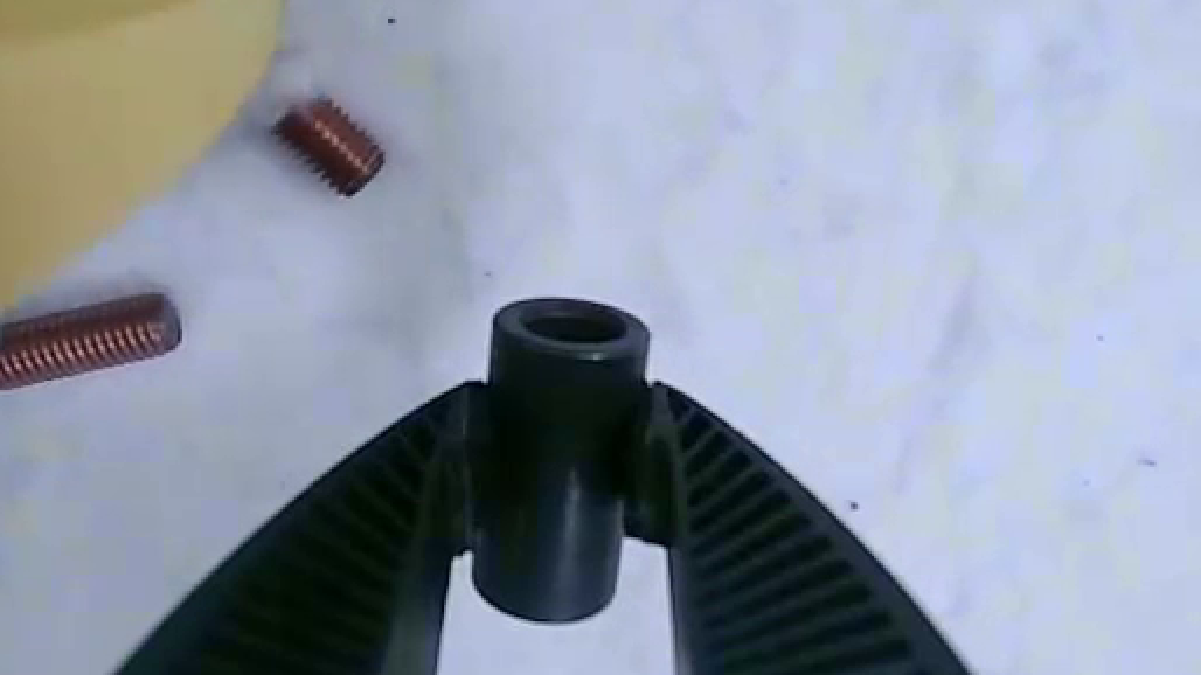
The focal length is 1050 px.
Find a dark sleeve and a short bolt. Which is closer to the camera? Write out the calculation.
Dark sleeve: at (564, 510), depth ≈ 12.6 cm
Short bolt: at (330, 148), depth ≈ 14.8 cm
Comparison: 12.6 < 14.8
Closer to the camera: dark sleeve
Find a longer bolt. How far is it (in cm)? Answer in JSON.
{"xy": [73, 342], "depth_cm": 15.1}
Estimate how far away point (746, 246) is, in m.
0.160
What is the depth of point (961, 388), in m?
0.168
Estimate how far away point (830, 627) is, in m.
0.091
